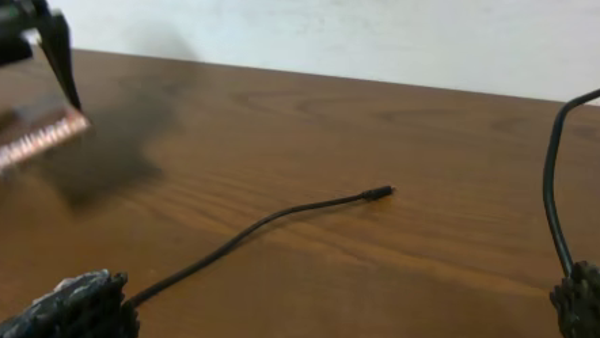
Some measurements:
> How far away from the viewer does the surface at <524, 310> sit? Round it.
about 28 cm
> From the camera, how far is the surface at <477, 73>? Round it.
about 55 cm
> I want to know how far the surface at <164, 251> is from the camera. Round it.
about 36 cm
> Where along the depth axis is the surface at <276, 213>, counting from the camera? Round it.
about 38 cm
